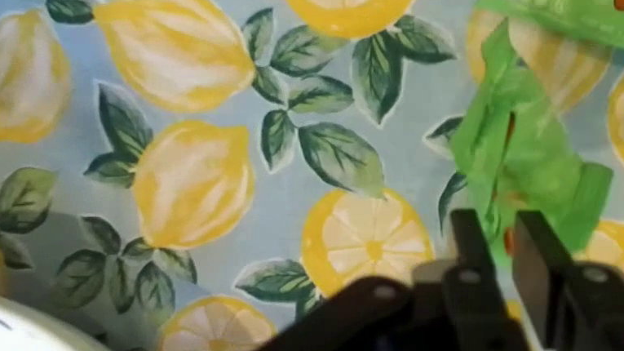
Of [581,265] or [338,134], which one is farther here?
[338,134]

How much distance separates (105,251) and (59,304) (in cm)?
5.2

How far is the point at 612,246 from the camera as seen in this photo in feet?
0.924

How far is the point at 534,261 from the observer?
0.143 metres

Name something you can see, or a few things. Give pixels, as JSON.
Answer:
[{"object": "crumpled green snack packet", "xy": [537, 157]}]

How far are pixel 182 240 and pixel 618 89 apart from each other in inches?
9.92

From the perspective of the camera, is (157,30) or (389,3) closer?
(389,3)

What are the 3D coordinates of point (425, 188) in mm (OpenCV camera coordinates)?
(59, 7, 308)

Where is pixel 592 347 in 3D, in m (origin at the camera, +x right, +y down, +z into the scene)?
(0.051, 0.031, 0.103)

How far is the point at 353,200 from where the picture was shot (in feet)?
1.060

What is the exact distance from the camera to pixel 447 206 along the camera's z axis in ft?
1.004

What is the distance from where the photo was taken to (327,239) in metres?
0.333

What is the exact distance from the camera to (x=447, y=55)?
0.956 ft

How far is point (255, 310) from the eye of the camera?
35.7cm

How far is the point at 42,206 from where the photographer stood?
0.392 metres

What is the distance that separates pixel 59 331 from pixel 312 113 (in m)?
0.171

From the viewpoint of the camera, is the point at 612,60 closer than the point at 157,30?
Yes

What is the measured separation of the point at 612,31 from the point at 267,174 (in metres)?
0.189
